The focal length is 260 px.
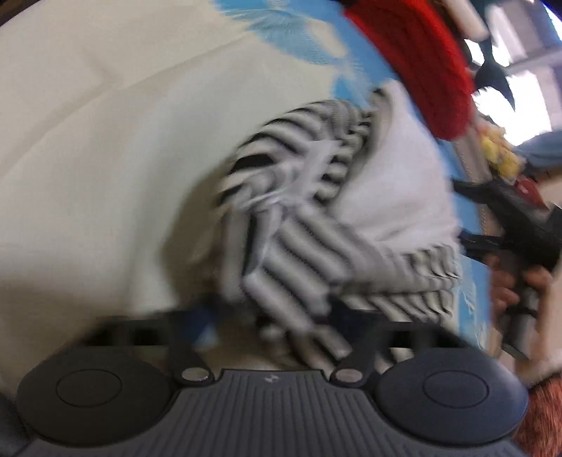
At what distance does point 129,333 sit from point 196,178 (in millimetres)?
123

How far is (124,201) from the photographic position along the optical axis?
13.7 centimetres

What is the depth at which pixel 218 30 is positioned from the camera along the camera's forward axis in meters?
0.22

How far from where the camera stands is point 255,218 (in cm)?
11.9

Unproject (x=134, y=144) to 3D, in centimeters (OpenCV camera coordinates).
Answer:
(-9.1, -6.0, 14.7)

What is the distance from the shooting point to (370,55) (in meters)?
0.54

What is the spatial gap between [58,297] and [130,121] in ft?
0.40

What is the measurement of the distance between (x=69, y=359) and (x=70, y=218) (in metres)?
0.09

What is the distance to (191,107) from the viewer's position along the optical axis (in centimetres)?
18.2

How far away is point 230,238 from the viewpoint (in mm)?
118

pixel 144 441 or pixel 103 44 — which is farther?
pixel 103 44

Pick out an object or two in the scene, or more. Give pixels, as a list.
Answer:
- striped garment [316, 246]

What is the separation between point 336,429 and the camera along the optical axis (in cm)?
4.2

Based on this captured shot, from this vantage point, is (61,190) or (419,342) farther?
(61,190)

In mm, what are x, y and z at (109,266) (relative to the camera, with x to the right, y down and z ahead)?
(-91, 17, 124)

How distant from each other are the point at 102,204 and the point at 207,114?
11.2 centimetres

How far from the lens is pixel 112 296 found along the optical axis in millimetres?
122
